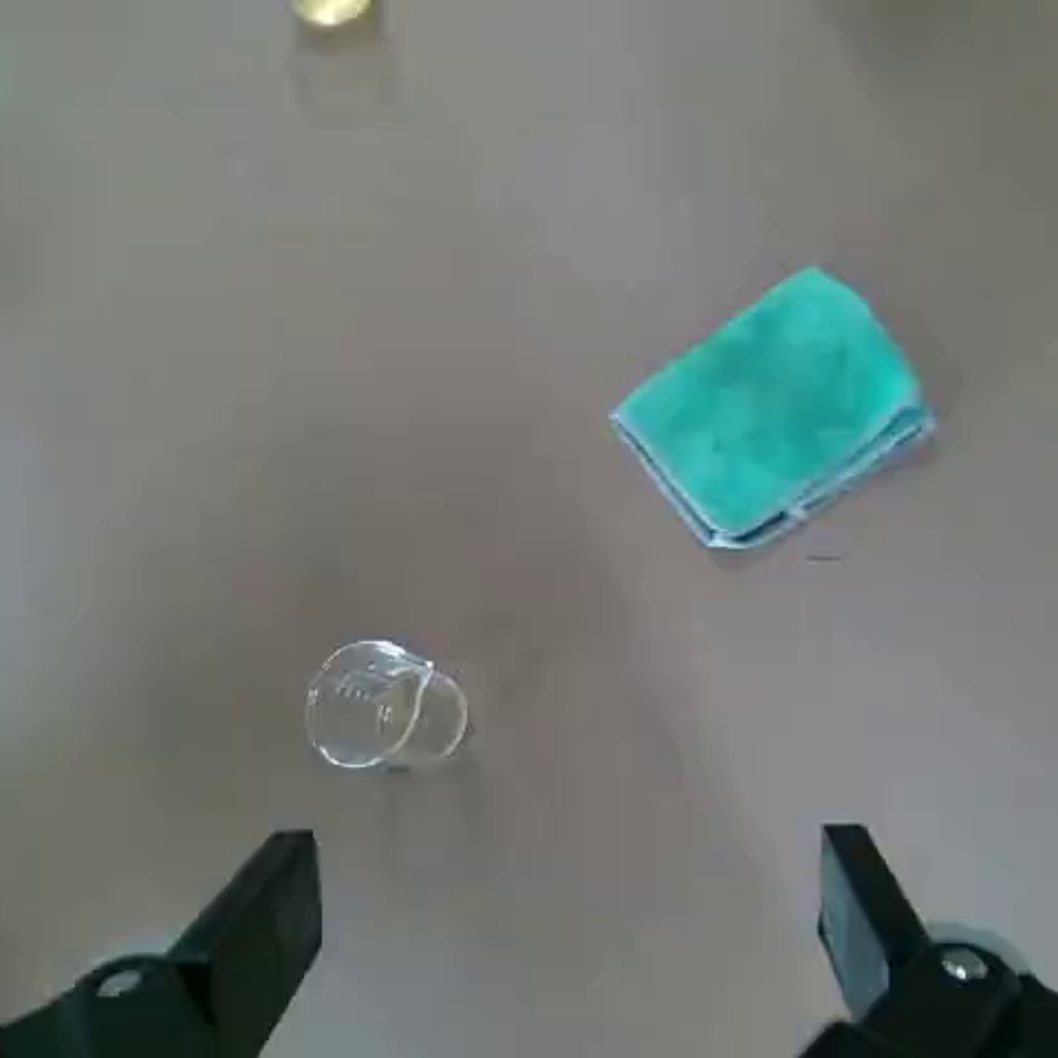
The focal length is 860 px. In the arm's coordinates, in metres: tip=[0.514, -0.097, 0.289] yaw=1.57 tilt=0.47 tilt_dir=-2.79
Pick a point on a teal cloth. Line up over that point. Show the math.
Teal cloth: pixel (757, 428)
Spot straight below the gripper: (712, 823)
Offset right in the picture: about 0.033 m
Offset up in the picture: about 0.205 m
Picture right, in the arm's axes = (cos(yaw), sin(yaw)) = (cos(1.57), sin(1.57)) = (0.001, 1.000)
Picture up, in the arm's axes = (-sin(yaw), cos(yaw)) = (-1.000, 0.001)
Move = offset right * picture right + offset up * picture up = 0.033 * (0.001, 1.000) + 0.205 * (-1.000, 0.001) = (-0.205, 0.033) m
Goal = tip + move = (0.514, -0.097) + (-0.205, 0.033) = (0.309, -0.064) m
Length of the move = sqrt((-0.205)^2 + 0.033^2) = 0.208 m
Lined up already (within 0.02 m)? 0.208 >= 0.02, so no
